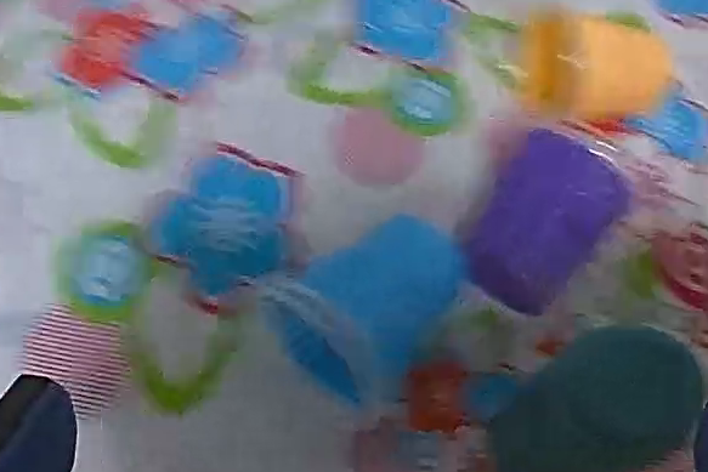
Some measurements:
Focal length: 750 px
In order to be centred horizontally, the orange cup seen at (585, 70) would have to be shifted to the left.
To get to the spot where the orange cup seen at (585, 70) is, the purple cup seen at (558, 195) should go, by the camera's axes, 2.7 centimetres to the right, 6.5 centimetres up and 4.4 centimetres forward.
